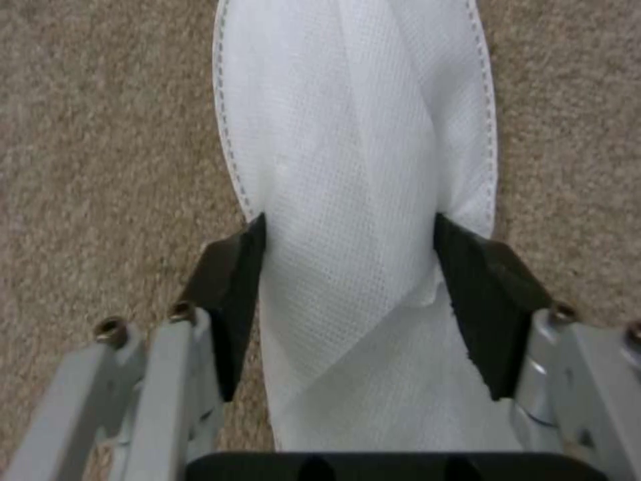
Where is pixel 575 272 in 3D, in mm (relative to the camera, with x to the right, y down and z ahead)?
(95, 9, 120)

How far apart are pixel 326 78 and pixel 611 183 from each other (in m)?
0.109

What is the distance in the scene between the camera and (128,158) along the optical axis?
12.8 centimetres

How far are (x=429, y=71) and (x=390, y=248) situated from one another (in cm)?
5.2

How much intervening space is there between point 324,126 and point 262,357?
7.3 centimetres

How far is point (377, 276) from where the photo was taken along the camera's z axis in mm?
116

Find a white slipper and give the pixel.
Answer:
(354, 120)

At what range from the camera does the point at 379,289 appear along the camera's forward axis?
0.376 ft

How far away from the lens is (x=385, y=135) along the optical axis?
117 mm

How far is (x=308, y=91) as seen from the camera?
0.393ft

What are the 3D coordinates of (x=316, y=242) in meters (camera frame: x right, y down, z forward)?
(-0.002, 0.000, 0.121)

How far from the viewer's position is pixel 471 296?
102 mm

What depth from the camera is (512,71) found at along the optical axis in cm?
13.3

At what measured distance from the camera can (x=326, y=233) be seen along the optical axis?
0.396 feet
